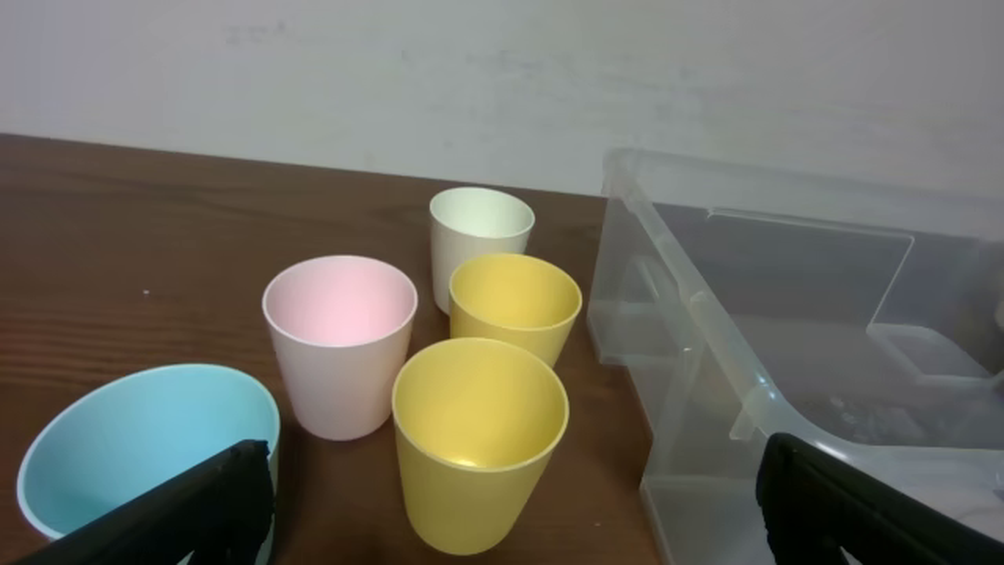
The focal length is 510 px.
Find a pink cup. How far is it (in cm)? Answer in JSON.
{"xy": [339, 303], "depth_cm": 29.5}
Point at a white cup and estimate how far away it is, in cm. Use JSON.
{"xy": [482, 218], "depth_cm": 39.0}
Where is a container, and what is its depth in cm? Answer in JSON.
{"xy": [796, 297], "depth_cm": 44.6}
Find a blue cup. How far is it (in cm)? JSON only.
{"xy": [165, 416], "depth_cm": 20.8}
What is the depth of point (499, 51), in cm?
52.7
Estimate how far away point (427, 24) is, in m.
0.508
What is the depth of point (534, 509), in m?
0.268
